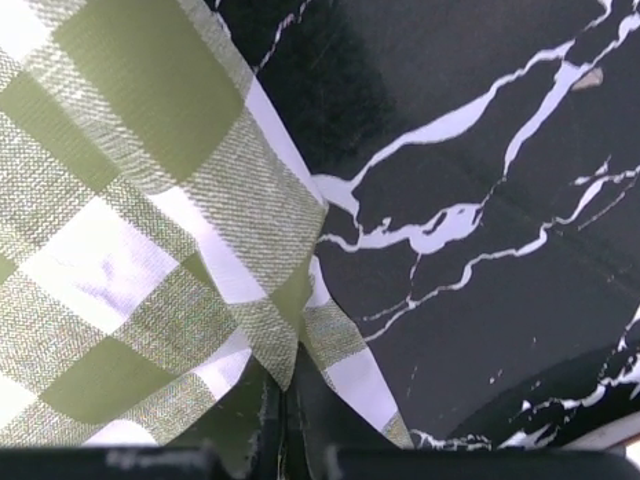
Prompt: I need to line up with the fabric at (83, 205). How far sideways? Use cm. Leave out the unit. Count right as positive.
Response: -4.4

Prompt: How far past the fingertips, in the pointing direction, is the fabric? Use cm. Leave out the unit.
Response: 0.8

